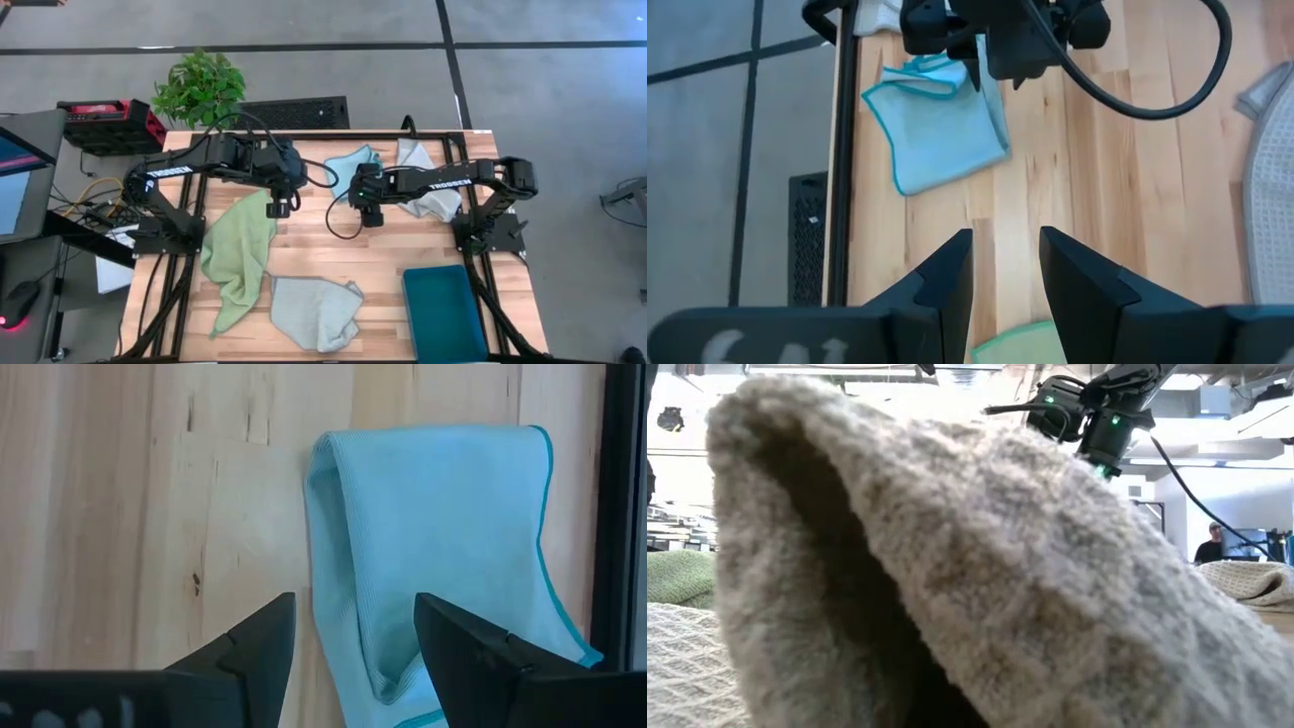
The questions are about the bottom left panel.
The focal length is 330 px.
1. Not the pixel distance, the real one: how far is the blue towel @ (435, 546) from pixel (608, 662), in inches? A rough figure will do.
It comes to 8 in.
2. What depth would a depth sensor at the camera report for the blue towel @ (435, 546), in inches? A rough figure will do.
Approximately 7 in.
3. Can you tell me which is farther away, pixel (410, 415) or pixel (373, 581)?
Pixel (410, 415), it's more distant.
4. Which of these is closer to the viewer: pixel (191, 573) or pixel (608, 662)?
That's pixel (191, 573).
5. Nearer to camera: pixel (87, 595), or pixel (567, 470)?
pixel (87, 595)
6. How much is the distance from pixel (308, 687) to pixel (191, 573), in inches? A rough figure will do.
The distance is about 3 in.
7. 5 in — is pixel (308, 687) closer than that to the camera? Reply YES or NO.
NO
